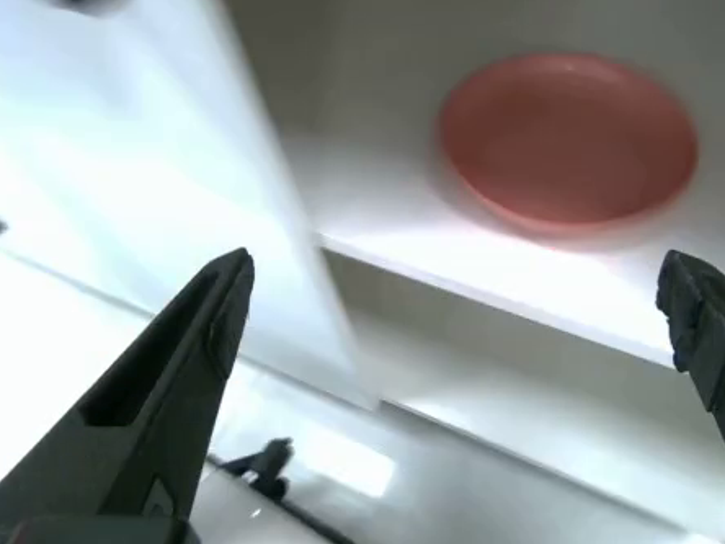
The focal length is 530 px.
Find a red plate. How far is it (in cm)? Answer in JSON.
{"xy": [569, 136], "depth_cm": 34.8}
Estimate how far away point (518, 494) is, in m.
0.623
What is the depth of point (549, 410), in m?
0.549
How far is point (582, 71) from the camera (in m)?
0.364
